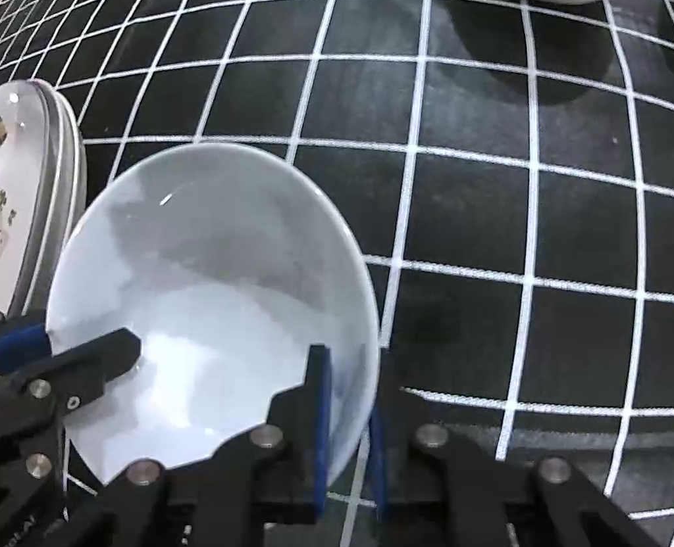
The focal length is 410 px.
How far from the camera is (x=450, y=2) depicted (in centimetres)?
16.6

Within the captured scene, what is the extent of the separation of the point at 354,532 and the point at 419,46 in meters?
0.213

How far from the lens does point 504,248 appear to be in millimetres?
144

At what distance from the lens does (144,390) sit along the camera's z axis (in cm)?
13.5

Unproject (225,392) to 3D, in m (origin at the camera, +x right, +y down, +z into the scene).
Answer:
(-0.041, 0.044, 0.141)

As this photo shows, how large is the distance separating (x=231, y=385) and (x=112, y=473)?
0.183 feet

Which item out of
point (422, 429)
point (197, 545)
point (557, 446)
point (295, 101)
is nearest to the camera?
point (197, 545)

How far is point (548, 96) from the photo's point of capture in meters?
0.148

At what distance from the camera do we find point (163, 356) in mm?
143

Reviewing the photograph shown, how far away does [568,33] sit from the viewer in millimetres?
150

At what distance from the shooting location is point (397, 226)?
15.3cm

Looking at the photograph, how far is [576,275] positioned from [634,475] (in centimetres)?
9.0

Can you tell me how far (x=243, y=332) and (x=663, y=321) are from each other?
16.8 centimetres

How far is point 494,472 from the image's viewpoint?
6.7 cm

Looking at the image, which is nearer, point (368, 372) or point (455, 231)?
point (368, 372)

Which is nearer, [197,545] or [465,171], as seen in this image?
[197,545]

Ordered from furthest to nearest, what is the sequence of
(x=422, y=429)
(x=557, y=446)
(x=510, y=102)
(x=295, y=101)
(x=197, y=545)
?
(x=295, y=101) > (x=510, y=102) > (x=557, y=446) > (x=422, y=429) > (x=197, y=545)

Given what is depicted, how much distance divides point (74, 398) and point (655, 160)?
0.801 feet

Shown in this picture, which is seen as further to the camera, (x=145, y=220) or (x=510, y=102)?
(x=510, y=102)

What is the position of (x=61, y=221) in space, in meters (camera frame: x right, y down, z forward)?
(-0.119, -0.021, 0.144)

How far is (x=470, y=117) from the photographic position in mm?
154

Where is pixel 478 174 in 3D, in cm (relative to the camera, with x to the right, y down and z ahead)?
(5.6, -3.9, 15.0)
